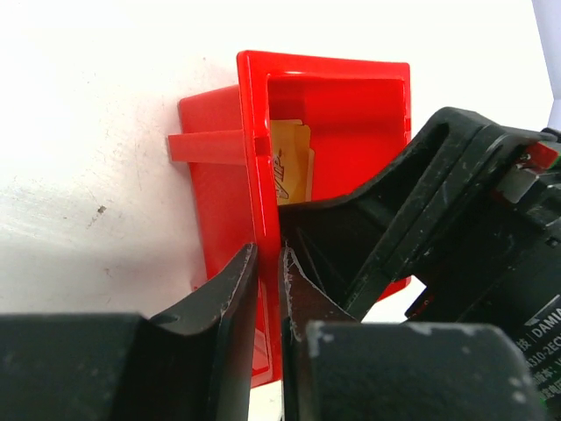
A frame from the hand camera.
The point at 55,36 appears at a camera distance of 5.8 inches.
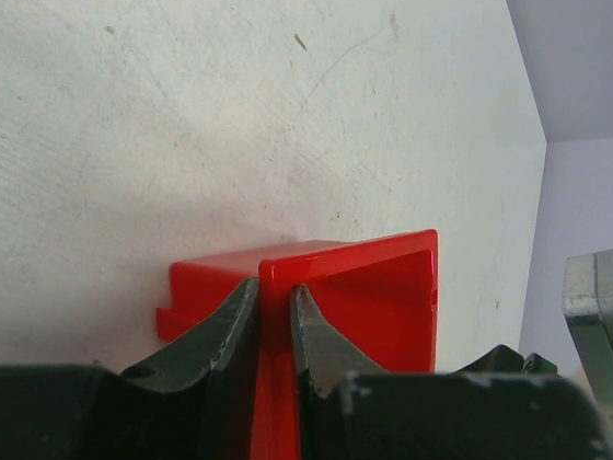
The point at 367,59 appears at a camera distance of 12.7 inches.
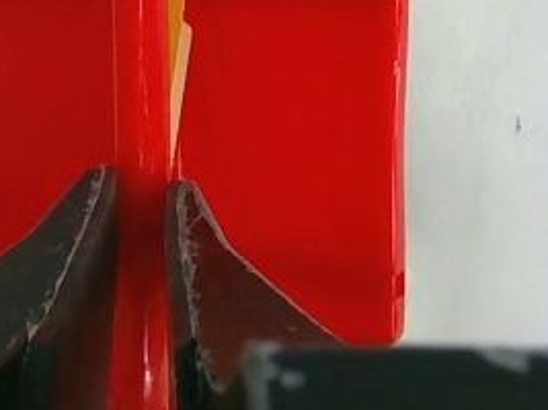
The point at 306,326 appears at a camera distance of 3.4 inches.
